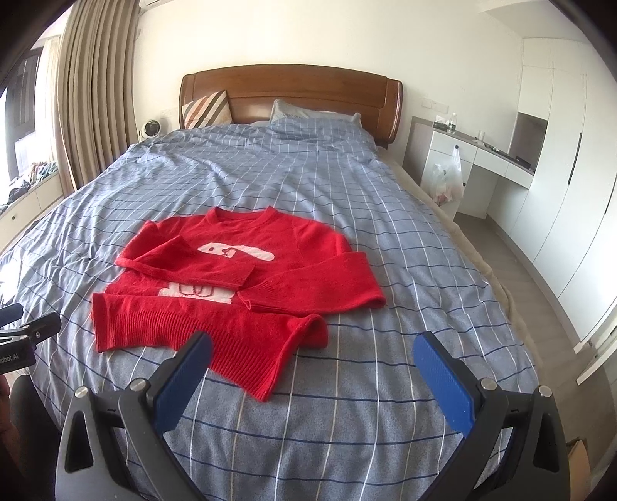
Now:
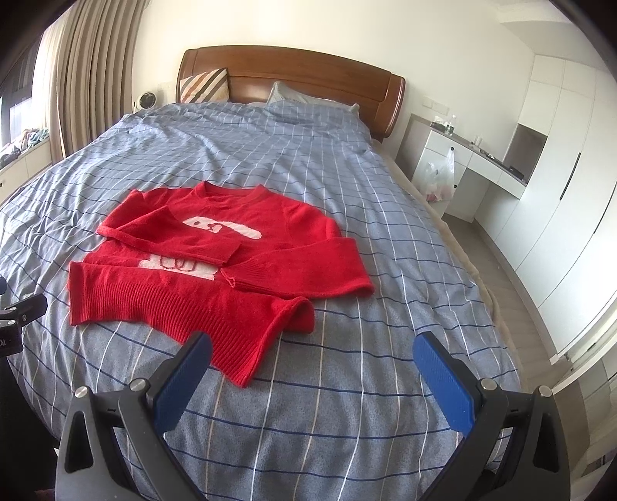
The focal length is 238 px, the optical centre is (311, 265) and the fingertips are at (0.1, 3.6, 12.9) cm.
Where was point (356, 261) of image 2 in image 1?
[367, 273]
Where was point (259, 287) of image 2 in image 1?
[274, 307]
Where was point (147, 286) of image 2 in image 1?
[168, 313]
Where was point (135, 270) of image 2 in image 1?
[156, 299]
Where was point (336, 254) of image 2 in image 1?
[347, 269]
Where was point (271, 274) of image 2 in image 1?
[284, 294]
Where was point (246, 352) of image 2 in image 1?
[265, 369]
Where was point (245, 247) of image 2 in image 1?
[259, 269]
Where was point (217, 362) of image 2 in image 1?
[238, 380]
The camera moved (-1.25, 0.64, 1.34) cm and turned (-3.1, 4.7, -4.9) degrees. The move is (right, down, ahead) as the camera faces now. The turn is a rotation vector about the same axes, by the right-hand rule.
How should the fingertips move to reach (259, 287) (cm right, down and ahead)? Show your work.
Match in image 1: (274, 307)
Lens distortion: small
With the camera's turn undone = (274, 307) rotated by (3.1, -4.7, 4.9) degrees = (251, 290)
Shift in x = 251 - 259 = -8 px, too small to triangulate
Depth ≈ 28.2 cm
Right of the camera ≈ -6.3 cm
Down from the camera ≈ 2.7 cm
From the fingertips = (right, down, depth) - fingertips = (-6.3, 2.7, 28.2) - (0.1, 3.6, 12.9) = (-6.4, -0.9, 15.3) cm
Is that point where the fingertips would close? no
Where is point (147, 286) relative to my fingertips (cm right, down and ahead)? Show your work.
Match in image 1: (168, 313)
Lens distortion: too large to triangulate
Depth ≈ 23.1 cm
Right of the camera ≈ -19.3 cm
Down from the camera ≈ 2.5 cm
From the fingertips = (right, down, depth) - fingertips = (-19.3, 2.5, 23.1) - (0.1, 3.6, 12.9) = (-19.4, -1.1, 10.2) cm
Is that point where the fingertips would close? no
